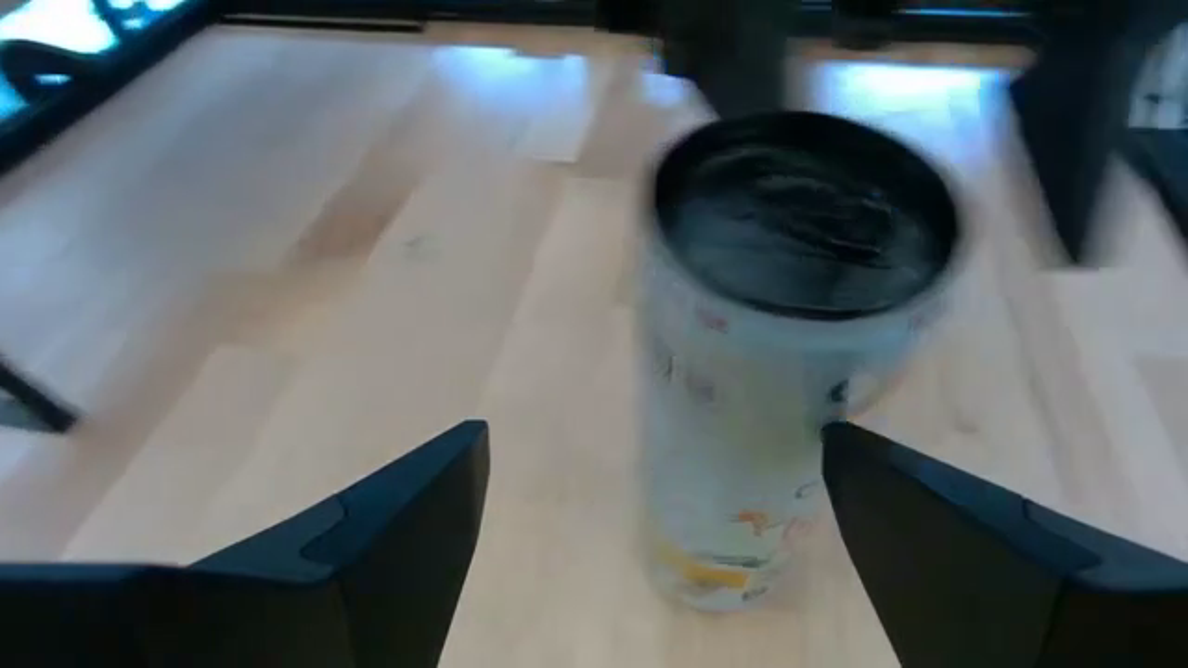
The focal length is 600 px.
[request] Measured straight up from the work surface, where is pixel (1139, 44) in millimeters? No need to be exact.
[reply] 144
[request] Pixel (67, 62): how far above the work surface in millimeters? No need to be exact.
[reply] 25
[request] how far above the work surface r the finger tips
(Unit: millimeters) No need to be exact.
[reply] 122
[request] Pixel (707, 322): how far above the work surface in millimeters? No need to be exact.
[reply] 141
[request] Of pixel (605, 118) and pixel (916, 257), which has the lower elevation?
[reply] pixel (605, 118)
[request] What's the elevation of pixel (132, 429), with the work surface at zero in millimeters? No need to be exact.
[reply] 0
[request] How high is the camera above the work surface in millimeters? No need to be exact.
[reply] 219
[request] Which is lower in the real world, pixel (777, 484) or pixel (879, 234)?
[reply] pixel (777, 484)
